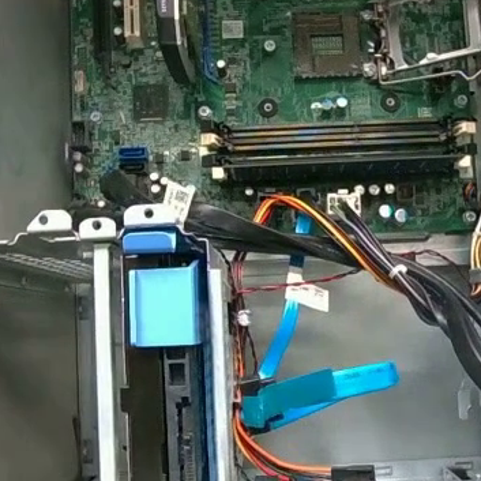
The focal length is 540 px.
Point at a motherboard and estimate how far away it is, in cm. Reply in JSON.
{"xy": [226, 82], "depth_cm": 32.8}
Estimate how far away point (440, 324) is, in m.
0.256
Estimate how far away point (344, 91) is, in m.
0.330
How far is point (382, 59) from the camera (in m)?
0.327
